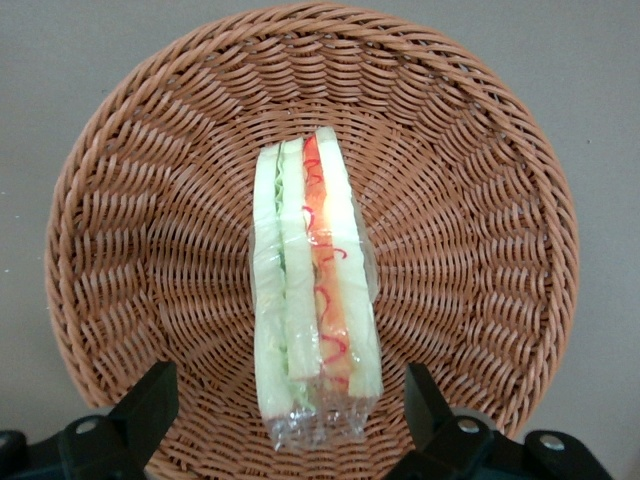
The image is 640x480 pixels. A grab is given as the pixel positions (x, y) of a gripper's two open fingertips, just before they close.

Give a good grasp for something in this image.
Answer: [[233, 299], [393, 259]]

